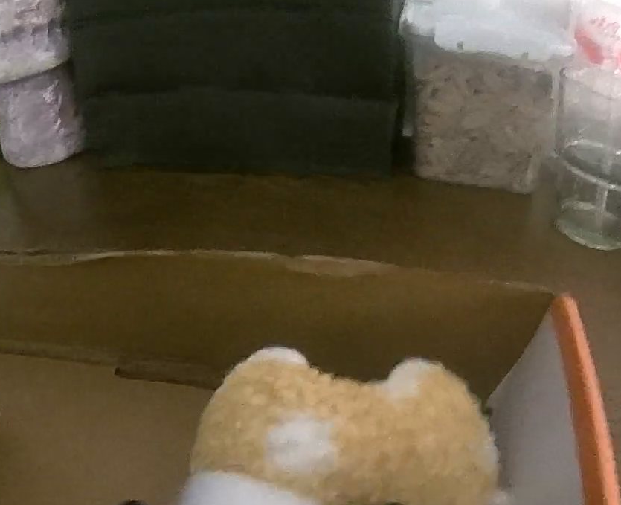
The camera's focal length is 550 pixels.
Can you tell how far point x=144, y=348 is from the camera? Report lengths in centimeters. Roughly 25.4cm from the viewpoint.
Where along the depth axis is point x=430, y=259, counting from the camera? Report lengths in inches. It's roughly 13.4in from the lens.
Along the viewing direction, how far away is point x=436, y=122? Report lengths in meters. Depth: 0.388m.
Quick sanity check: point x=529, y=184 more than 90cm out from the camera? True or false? False
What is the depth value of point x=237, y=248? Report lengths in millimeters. Around 355mm.
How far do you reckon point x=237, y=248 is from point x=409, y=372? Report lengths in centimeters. They're about 19.4cm apart.
